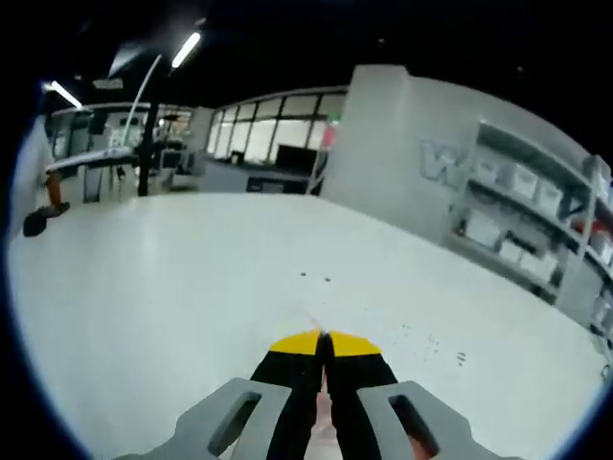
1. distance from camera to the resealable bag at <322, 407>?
Approx. 10.5 cm
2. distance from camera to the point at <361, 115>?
Approx. 225.4 cm
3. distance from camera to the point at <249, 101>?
Approx. 400.7 cm
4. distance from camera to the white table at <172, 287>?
Approx. 17.3 cm
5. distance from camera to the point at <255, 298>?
Approx. 20.6 cm
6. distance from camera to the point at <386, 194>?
Approx. 233.6 cm
